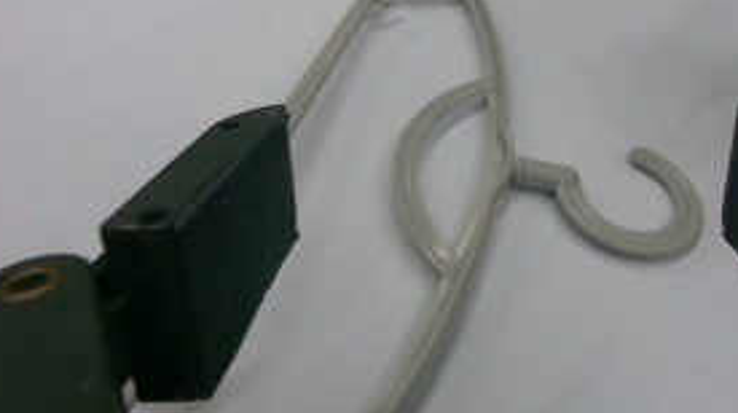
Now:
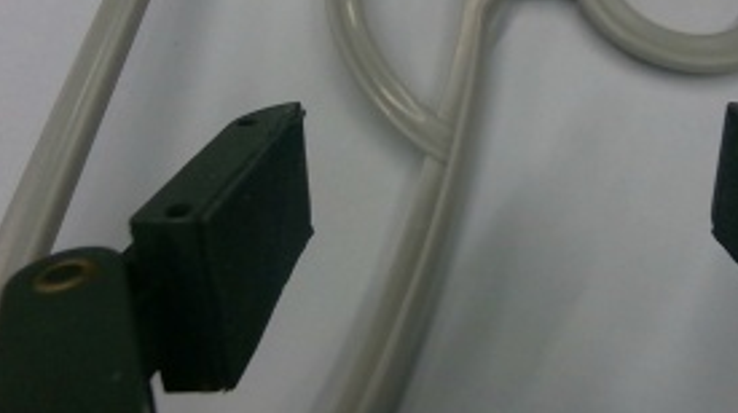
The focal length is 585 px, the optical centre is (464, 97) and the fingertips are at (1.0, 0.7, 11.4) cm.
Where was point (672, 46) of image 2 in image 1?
[617, 236]
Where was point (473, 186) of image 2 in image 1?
[472, 304]
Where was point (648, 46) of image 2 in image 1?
[601, 234]
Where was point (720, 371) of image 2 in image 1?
out of view
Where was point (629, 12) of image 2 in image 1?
[590, 210]
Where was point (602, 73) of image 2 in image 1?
[568, 249]
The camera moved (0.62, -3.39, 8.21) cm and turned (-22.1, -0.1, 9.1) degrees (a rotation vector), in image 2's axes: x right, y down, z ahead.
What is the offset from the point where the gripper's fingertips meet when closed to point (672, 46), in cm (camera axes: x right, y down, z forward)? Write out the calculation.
Match in image 1: (617, 236)
Lens distortion: small
Corrected for the turn = (617, 236) rotated by (22.1, 0.1, -9.1) degrees = (619, -18)
Disparity in y = -18 - 46 = -64 px
Pixels from centre = -18 - 97 = -115 px
Depth = (focal length * move down - pixels from centre * move ahead) / disparity = (585 * (-3.39) - (-115) * 8.21) / (-64) = (-1983.15 - (-944.15)) / (-64) = -1039 / (-64) = 16.2 cm
Right of the camera = (x - centre x) * depth / focal length = (672 - 464) * 16.2 / 585 = 5.8 cm
Down from the camera = (y - centre y) * depth / focal length = (46 - 97) * 16.2 / 585 = -1.4 cm
From the fingertips = (right, down, depth) - fingertips = (5.8, -1.4, 16.2) - (1.0, 0.7, 11.4) = (4.8, -2.1, 4.8) cm
If I closed now, would that point be between the fingertips? no
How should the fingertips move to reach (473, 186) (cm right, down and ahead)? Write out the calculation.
Match in image 1: (472, 304)
Lens distortion: small
Corrected for the turn = (472, 304) rotated by (22.1, 0.1, -9.1) degrees = (486, 68)
Disparity in y = 68 - 186 = -118 px
Pixels from centre = 68 - 97 = -29 px
Depth = (focal length * move down - pixels from centre * move ahead) / disparity = (585 * (-3.39) - (-29) * 8.21) / (-118) = (-1983.15 - (-238.09)) / (-118) = -1745.06 / (-118) = 14.8 cm
Right of the camera = (x - centre x) * depth / focal length = (473 - 464) * 14.8 / 585 = 0.2 cm
Down from the camera = (y - centre y) * depth / focal length = (186 - 97) * 14.8 / 585 = 2.3 cm
From the fingertips = (right, down, depth) - fingertips = (0.2, 2.3, 14.8) - (1.0, 0.7, 11.4) = (-0.8, 1.6, 3.4) cm
If I closed now, would that point be between the fingertips? no
